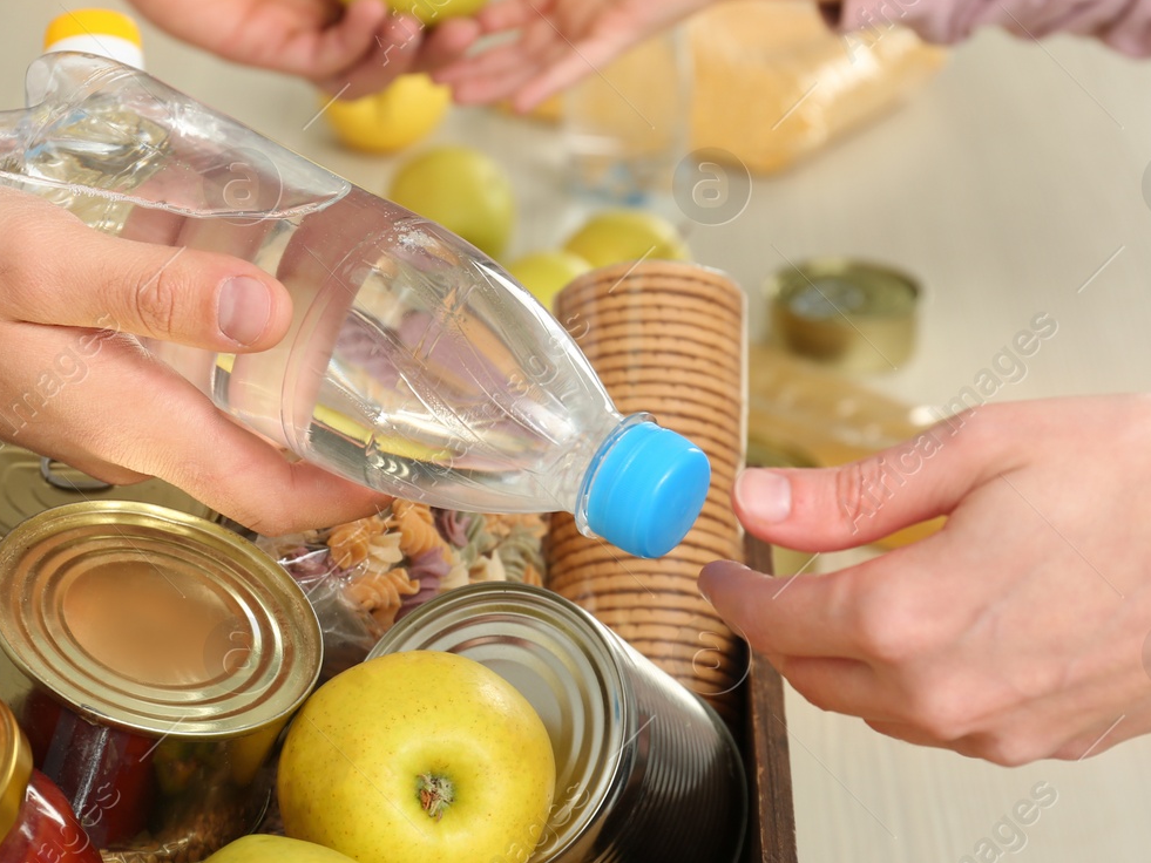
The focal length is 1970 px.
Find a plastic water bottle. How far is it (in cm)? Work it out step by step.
Position in the image: (361, 311)
Endpoints: (29, 96), (683, 536)
Size in the image = sqrt((683 - 29)^2 + (536 - 96)^2) = 788 px
Real size: about 21.9 cm
Distance = focal length * real size / size in the image = 1970 * 21.9 / 788 = 54.8 cm
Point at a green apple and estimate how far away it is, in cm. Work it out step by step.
Position in the image: (421, 777)
Endpoints: (298, 714), (540, 837)
Size in the image = sqrt((540 - 298)^2 + (837 - 714)^2) = 271 px
Real size: about 6.9 cm
Distance = focal length * real size / size in the image = 1970 * 6.9 / 271 = 50.2 cm
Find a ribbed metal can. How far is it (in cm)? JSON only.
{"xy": [606, 752], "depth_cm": 52.6}
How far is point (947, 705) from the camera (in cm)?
52.1
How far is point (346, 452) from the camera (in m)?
0.55
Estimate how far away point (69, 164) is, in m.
0.61
